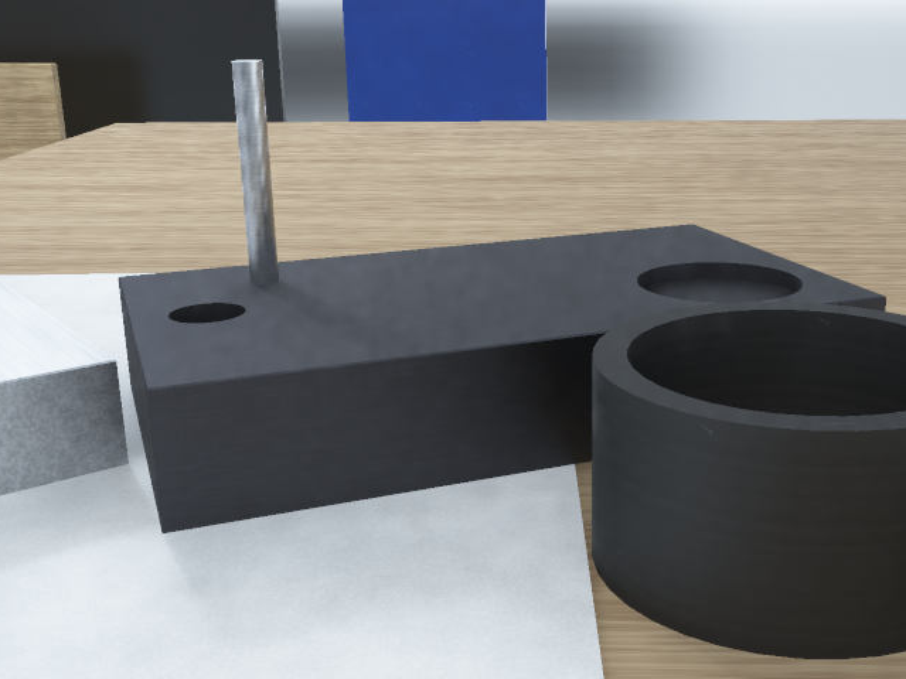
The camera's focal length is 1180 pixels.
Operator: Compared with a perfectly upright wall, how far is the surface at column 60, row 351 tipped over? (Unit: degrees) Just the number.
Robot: 90
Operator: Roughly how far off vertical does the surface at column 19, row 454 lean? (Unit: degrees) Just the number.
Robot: 0
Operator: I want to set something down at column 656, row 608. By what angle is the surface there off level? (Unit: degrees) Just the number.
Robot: 90
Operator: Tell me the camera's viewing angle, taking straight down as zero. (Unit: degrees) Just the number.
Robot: 73
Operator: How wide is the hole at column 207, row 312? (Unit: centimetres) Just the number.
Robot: 2.1
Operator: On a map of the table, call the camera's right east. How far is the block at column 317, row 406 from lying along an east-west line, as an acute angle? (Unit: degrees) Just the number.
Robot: 18
